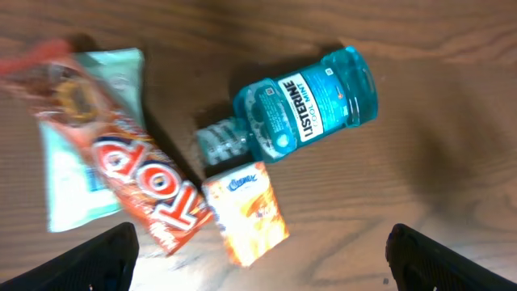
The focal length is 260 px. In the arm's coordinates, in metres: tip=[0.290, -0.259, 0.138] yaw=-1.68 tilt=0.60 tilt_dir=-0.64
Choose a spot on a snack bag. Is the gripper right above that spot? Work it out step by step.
Snack bag: at (237, 190)
Going straight down, the gripper lands at: (210, 195)
Error right in the picture ≈ 0.022 m
Error up in the picture ≈ 0.004 m
Picture right, in the arm's axes = (cos(yaw), sin(yaw)) = (cos(-1.68), sin(-1.68)) = (-0.109, -0.994)
Picture up, in the arm's axes = (-sin(yaw), cos(yaw)) = (0.994, -0.109)
Move = error right × picture right + error up × picture up = 0.022 × (-0.109, -0.994) + 0.004 × (0.994, -0.109) = (0.002, -0.022) m
Target = tip + move = (0.290, -0.259) + (0.002, -0.022) = (0.292, -0.281) m
Distance to move = √(0.002² + (-0.022)²) = 0.022 m
Lined up (within 0.02 m)? 0.022 ≥ 0.02, so no
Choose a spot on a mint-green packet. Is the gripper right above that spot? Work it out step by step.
Mint-green packet: at (81, 201)
Going straight down, the gripper lands at: (210, 195)
Error right in the picture ≈ -0.089 m
Error up in the picture ≈ -0.002 m
Picture right, in the arm's axes = (cos(yaw), sin(yaw)) = (cos(-1.68), sin(-1.68)) = (-0.109, -0.994)
Picture up, in the arm's axes = (-sin(yaw), cos(yaw)) = (0.994, -0.109)
Move = error right × picture right + error up × picture up = -0.089 × (-0.109, -0.994) + (-0.002) × (0.994, -0.109) = (0.008, 0.089) m
Target = tip + move = (0.290, -0.259) + (0.008, 0.089) = (0.298, -0.170) m
Distance to move = √(0.008² + 0.089²) = 0.089 m
Lined up (within 0.02 m)? 0.089 ≥ 0.02, so no
